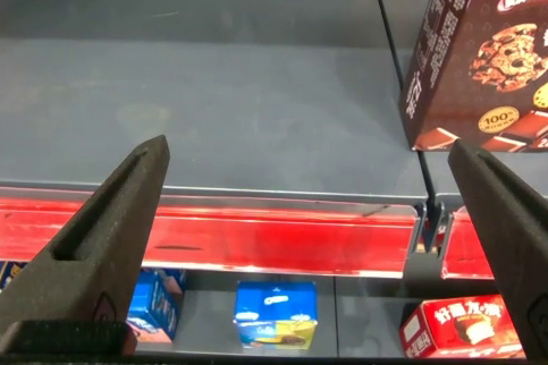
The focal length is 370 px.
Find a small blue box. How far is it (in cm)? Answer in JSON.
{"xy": [277, 314], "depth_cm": 43.8}
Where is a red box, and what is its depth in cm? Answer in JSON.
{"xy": [457, 331], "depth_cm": 43.4}
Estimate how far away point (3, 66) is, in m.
0.272
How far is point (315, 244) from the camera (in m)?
0.201
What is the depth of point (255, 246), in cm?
20.5
